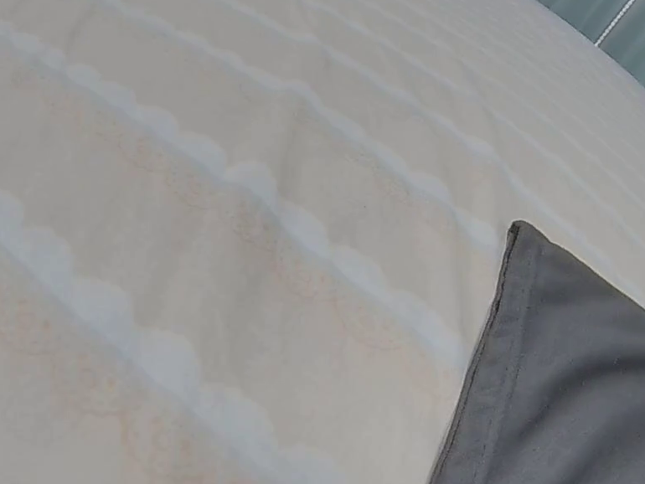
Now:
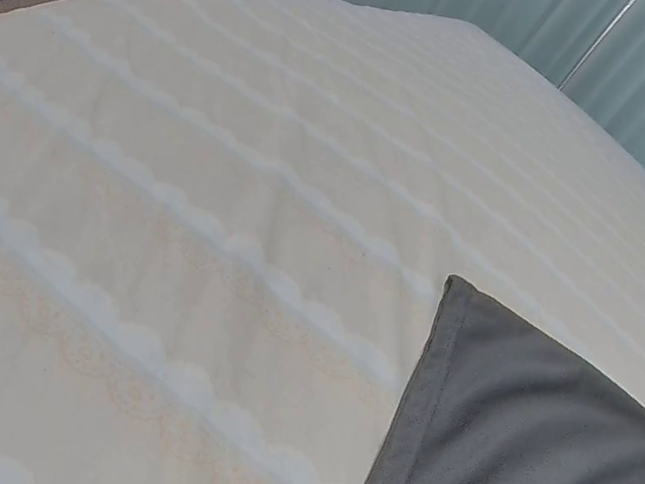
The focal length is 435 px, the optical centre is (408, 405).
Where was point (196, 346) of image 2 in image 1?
[179, 306]
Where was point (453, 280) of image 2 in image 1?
[519, 227]
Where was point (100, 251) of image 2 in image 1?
[57, 187]
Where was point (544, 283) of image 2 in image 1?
[615, 239]
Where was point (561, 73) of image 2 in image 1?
[595, 31]
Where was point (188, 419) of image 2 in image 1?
[165, 412]
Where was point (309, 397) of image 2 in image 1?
[341, 376]
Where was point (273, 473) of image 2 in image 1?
out of view
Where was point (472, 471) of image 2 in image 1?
[560, 474]
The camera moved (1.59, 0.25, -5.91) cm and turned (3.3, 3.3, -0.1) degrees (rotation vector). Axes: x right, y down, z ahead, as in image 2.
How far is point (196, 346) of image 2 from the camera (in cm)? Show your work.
Match in image 1: (179, 306)
Lens distortion: too large to triangulate
Depth by eye ≈ 18.0 cm
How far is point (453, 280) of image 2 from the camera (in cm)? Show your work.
Match in image 1: (519, 227)
Lens distortion: too large to triangulate
Depth by eye ≈ 28.4 cm
